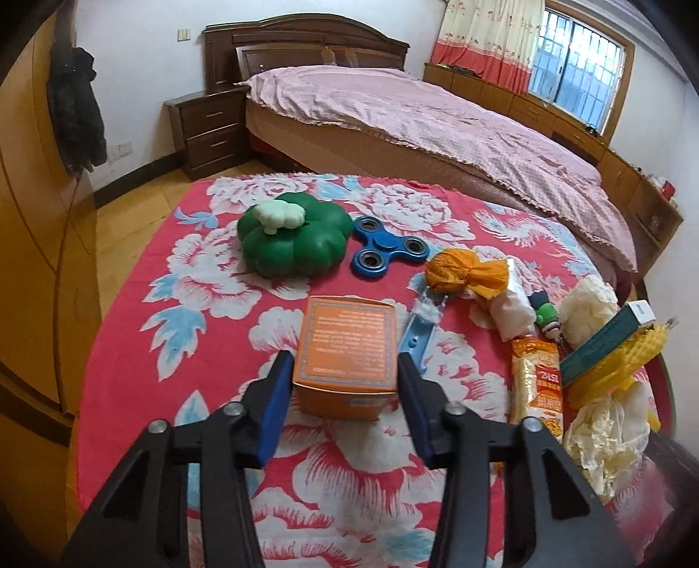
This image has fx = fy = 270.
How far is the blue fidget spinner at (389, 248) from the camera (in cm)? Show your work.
Real span: about 5.7 cm
Edge pixels: (363, 247), (429, 252)
Apparent span = sqrt((429 - 363)^2 + (252 - 247)^2) = 66 px
Depth = focal length * real span / apparent span = 270 * 5.7 / 66 = 23.3 cm
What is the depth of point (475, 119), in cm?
114.9
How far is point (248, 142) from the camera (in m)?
1.393
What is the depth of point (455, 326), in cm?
18.4
